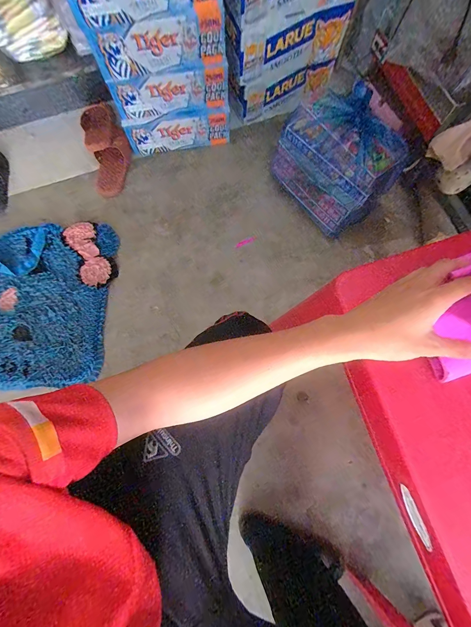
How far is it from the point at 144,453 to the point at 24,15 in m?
1.271

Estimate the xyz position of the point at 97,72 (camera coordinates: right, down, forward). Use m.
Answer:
(-0.507, -0.884, 1.014)

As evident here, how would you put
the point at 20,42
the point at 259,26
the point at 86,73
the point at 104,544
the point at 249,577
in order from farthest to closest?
the point at 86,73, the point at 20,42, the point at 259,26, the point at 249,577, the point at 104,544

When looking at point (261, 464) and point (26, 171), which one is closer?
point (261, 464)

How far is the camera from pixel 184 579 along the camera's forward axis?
13.73 inches

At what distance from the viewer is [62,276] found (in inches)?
34.87

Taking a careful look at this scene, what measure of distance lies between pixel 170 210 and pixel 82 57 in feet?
1.908

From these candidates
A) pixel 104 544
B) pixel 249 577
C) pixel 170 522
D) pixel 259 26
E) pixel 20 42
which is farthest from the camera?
pixel 20 42

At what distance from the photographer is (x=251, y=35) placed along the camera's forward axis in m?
0.811

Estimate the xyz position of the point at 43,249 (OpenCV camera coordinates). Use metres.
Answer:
(-0.622, -0.208, 0.897)

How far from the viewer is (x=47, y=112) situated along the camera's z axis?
41.61 inches

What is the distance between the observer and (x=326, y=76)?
101.8 centimetres

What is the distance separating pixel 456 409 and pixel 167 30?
3.743 ft

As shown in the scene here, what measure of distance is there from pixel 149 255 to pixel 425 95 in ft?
3.251

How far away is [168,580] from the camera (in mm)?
341

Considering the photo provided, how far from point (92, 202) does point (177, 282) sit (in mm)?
475

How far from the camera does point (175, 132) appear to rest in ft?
3.196

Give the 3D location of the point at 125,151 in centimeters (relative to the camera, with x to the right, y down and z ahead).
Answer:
(-39.7, -58.5, 99.9)

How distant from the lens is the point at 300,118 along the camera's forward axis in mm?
808

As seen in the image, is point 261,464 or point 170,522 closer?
point 170,522

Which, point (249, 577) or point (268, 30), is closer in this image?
point (249, 577)

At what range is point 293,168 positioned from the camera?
0.887 meters

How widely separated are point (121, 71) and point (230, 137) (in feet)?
1.302
